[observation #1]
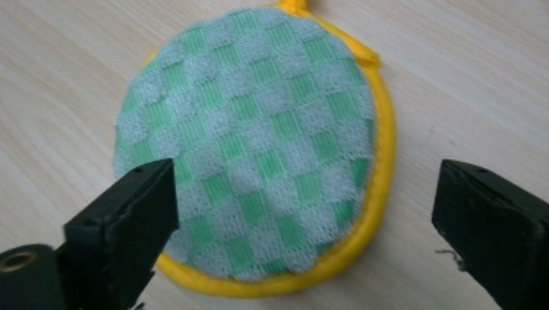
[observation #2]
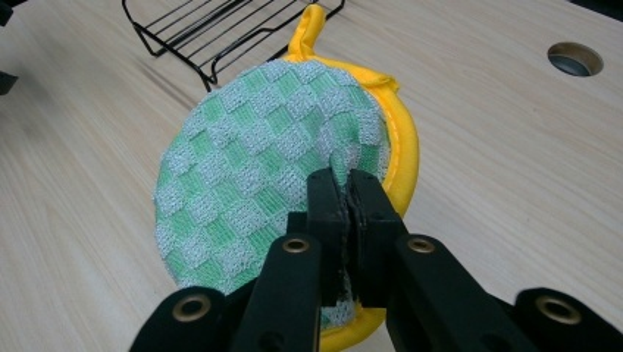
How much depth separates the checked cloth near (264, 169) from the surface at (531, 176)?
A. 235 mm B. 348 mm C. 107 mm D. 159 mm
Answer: D
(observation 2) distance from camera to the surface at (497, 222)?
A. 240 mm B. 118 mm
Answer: A
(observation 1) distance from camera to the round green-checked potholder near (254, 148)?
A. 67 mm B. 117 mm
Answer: B
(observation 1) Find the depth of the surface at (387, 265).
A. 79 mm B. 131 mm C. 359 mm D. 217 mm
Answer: B
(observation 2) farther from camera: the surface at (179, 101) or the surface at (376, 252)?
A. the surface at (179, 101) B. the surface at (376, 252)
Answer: A
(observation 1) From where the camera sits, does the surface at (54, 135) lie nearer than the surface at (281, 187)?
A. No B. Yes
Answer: A
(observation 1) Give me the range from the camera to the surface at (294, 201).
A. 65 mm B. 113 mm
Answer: B
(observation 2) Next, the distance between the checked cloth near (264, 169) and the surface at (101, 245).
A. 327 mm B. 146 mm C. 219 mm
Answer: C
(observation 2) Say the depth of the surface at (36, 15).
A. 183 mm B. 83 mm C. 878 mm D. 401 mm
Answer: D
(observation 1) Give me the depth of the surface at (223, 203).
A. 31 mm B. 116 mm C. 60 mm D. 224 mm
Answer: B
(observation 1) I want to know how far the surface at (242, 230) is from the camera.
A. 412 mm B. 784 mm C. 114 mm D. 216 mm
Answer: C
